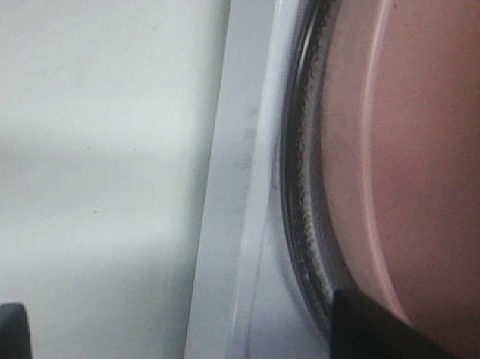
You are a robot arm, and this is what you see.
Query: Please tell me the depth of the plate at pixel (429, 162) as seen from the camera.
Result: It's about 0.206 m away.
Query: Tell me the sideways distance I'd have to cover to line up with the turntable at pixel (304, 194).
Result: Best guess: 0.043 m to the right.
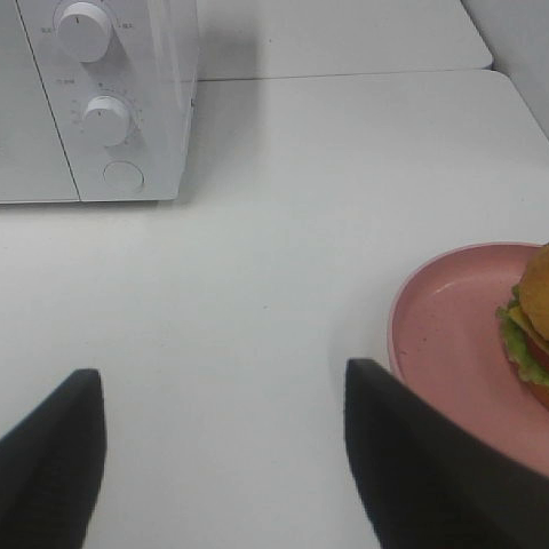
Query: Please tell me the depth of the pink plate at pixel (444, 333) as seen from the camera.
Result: It's about 0.418 m away.
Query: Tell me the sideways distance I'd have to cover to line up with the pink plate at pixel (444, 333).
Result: Best guess: 0.171 m to the right.
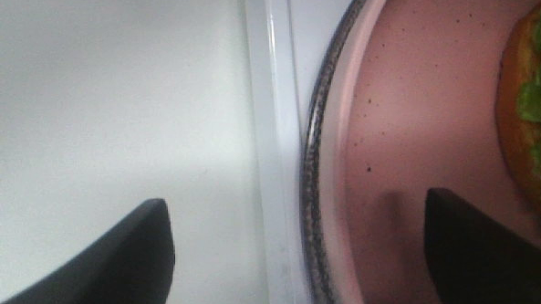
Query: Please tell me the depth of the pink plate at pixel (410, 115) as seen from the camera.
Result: It's about 0.165 m away.
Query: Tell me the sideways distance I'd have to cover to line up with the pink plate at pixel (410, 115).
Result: Best guess: 0.044 m to the right.
